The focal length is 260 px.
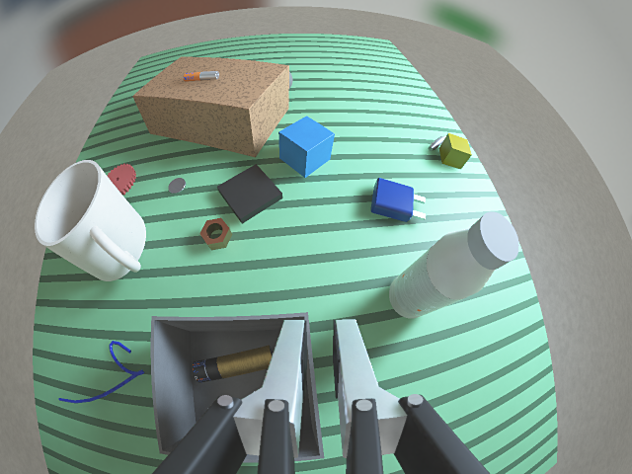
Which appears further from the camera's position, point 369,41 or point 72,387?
point 369,41

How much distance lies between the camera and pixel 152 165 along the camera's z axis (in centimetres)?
27.6

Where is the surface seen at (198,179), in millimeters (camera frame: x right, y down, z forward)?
(-133, -66, 270)

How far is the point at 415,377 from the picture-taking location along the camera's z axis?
0.20 metres

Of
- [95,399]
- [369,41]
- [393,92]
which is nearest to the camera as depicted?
[95,399]

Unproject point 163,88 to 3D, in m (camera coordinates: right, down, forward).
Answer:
(-0.186, -0.181, 0.242)

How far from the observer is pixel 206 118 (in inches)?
9.80

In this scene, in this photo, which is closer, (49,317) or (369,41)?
(49,317)

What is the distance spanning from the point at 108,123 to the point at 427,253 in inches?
19.55

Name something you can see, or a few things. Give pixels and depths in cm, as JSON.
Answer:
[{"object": "block", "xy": [305, 145], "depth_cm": 24.7}, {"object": "mug", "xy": [101, 214], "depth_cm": 15.8}, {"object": "tile", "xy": [250, 193], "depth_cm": 25.5}, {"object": "bin", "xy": [195, 397], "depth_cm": 17.2}, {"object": "charger", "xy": [395, 200], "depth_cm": 25.5}, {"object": "battery", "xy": [232, 364], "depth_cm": 17.3}]

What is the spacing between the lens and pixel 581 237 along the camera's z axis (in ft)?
4.73

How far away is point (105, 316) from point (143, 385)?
81 mm

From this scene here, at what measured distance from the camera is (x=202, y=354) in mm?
190

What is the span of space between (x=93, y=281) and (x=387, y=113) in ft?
1.46

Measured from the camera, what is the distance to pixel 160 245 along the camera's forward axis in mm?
232

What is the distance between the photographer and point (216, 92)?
237 millimetres

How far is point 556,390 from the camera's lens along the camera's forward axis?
0.90 metres

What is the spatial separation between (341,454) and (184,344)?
16.0cm
